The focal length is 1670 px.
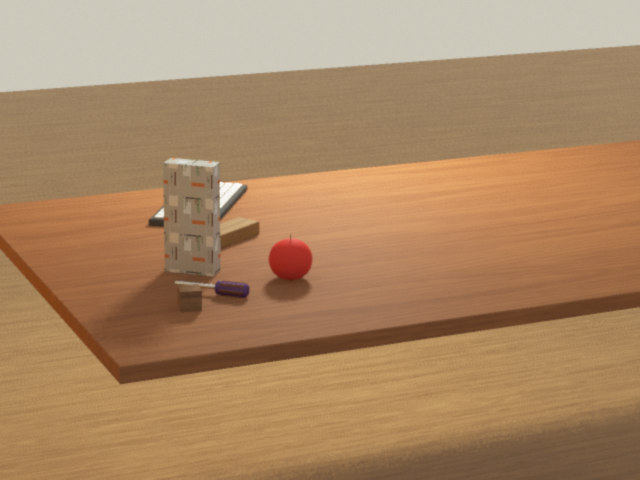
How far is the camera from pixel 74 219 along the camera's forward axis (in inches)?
130.83

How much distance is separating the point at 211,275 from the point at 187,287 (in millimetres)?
176

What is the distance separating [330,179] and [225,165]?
269.4 centimetres

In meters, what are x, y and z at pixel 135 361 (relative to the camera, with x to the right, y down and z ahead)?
(-0.285, 0.188, 2.580)

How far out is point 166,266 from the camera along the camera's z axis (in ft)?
9.87

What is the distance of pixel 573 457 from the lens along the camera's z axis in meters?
3.80

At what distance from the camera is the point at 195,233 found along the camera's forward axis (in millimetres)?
2972

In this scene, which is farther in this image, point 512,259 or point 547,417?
point 547,417

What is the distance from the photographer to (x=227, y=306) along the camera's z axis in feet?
9.29

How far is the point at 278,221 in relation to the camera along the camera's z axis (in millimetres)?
3329

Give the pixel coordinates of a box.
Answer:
(191, 216)

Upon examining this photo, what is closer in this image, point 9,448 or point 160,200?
point 160,200

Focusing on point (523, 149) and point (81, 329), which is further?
point (523, 149)

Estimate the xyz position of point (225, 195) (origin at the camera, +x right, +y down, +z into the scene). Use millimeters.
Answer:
(-195, -92, 3446)

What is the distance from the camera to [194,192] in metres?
2.95

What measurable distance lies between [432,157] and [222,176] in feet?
2.83

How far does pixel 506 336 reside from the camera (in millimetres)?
4556

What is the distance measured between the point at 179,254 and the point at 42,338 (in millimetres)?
1598
